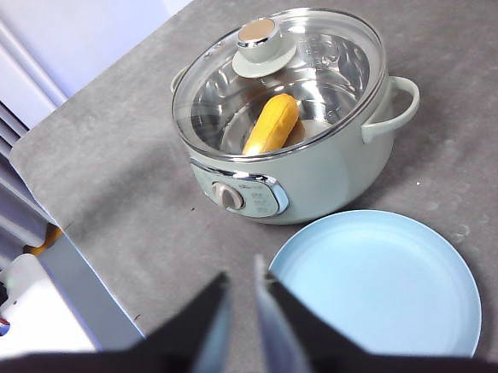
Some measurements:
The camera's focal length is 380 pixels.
Query: Tell me the gap between the fingertips and the plate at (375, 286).
Result: 29.4 centimetres
Query: The corn is on the left or the right of the end effector?
Result: right
Query: Would a 20 centimetres advance of the TCP along its approach vector fall short of the corn? True or false?
Result: true
